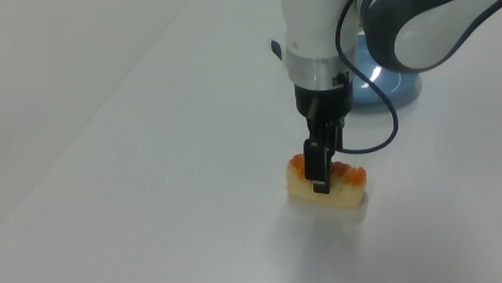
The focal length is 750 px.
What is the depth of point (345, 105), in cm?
94.0
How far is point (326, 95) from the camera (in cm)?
91.9
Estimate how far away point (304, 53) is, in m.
0.882
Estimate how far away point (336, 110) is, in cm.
93.5
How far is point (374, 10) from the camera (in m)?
0.799
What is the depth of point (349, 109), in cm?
95.0
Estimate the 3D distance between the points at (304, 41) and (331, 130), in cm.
15.3
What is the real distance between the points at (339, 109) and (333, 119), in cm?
1.5
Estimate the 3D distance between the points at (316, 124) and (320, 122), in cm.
0.6
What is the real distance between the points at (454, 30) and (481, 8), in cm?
3.5
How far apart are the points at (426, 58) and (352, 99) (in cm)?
17.9
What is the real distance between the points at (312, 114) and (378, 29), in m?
0.187
